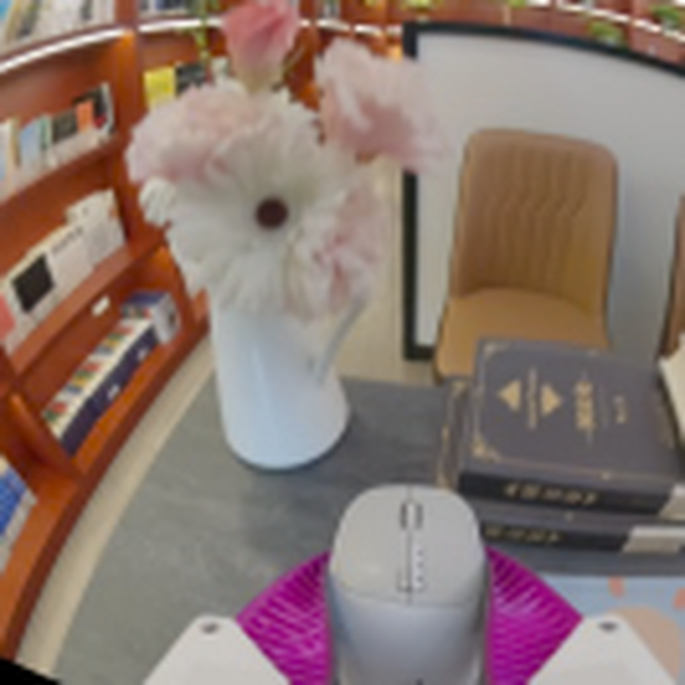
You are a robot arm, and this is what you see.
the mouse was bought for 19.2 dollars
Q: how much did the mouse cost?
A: the mouse cost 19.2 dollars.
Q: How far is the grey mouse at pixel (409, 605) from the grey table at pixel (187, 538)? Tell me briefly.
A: Looks like 31.7 cm.
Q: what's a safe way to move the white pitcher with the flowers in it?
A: gently, keeping it upright
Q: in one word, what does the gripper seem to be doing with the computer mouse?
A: grasping
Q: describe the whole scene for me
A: a grey computer mouse is between the gripper's fingers above a grey table. on the table there's a white pitcher of pink and white flowers and a stack of dark books with gold lettering. behind it are a tan chair, a white board with a black frame and wooden shelves full of books.
